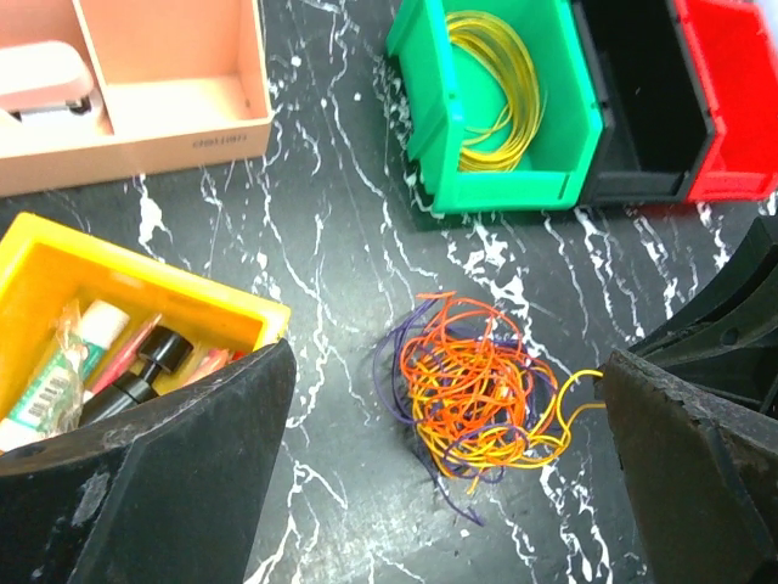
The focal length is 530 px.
What forward advance puts the fingertips level with the yellow bin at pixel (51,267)?
Around 8.1 centimeters to go.
From the wrist camera, does the yellow bin show up left or right of the gripper?
Easy: left.
